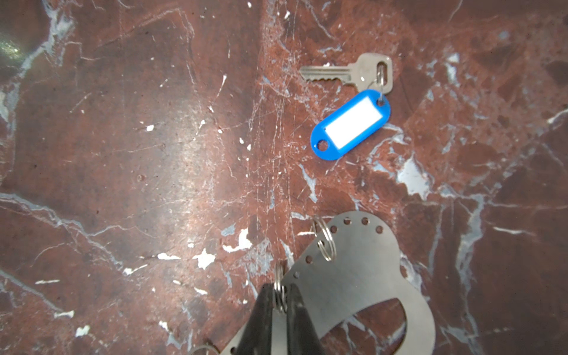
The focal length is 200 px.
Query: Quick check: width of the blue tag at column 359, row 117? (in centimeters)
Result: 2.2
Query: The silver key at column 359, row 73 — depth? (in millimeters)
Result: 117
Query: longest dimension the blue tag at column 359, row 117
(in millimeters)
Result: 49
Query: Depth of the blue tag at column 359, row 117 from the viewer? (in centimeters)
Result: 11.3
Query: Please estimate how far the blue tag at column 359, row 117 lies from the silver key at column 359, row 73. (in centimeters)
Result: 2.6
